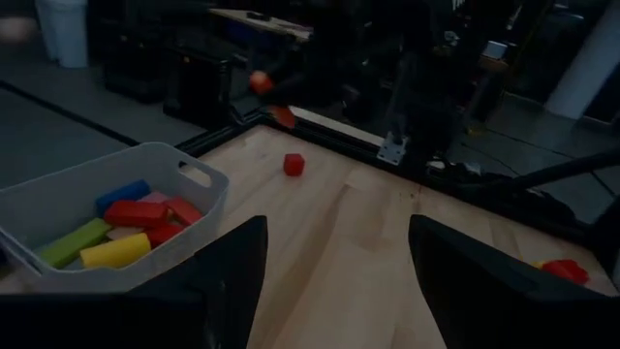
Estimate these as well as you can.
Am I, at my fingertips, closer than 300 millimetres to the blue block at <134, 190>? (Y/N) N
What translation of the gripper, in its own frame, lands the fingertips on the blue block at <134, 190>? left by 239 millimetres / down by 96 millimetres / forward by 272 millimetres
